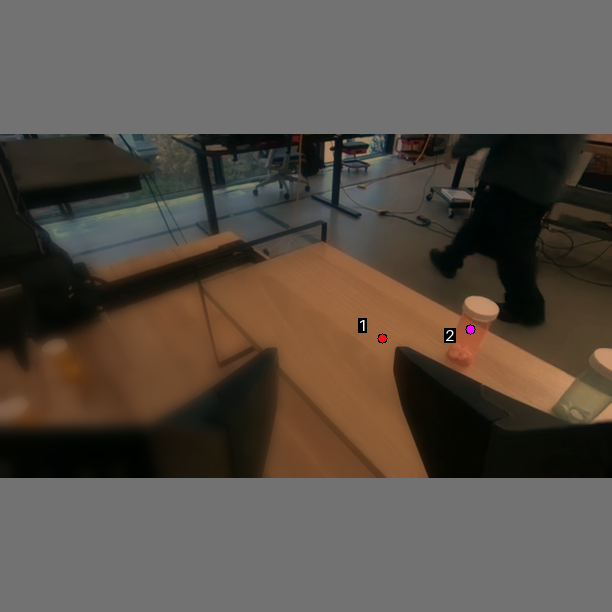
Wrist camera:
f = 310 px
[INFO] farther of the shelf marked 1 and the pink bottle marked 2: shelf
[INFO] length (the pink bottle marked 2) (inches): 2.6
